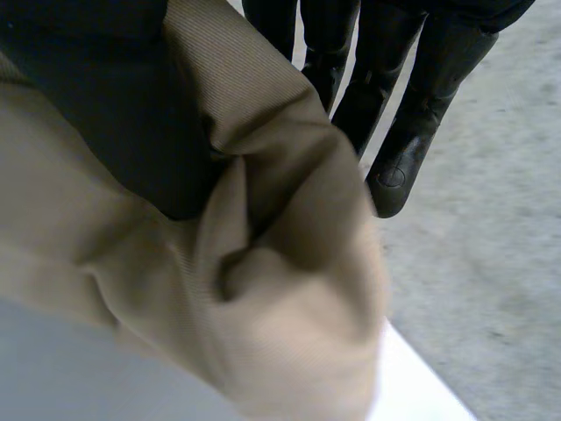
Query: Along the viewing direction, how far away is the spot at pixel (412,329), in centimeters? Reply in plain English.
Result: Along the camera's viewing axis, the spot at pixel (412,329) is 54.4 cm out.
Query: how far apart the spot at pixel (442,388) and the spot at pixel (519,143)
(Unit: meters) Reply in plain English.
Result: The real-world distance between the spot at pixel (442,388) and the spot at pixel (519,143) is approximately 0.373 m.
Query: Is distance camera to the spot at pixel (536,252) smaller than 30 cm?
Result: no
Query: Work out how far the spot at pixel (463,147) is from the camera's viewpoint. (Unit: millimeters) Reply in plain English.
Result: Measured from the camera, the spot at pixel (463,147) is 522 mm away.
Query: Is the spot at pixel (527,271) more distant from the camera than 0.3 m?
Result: yes
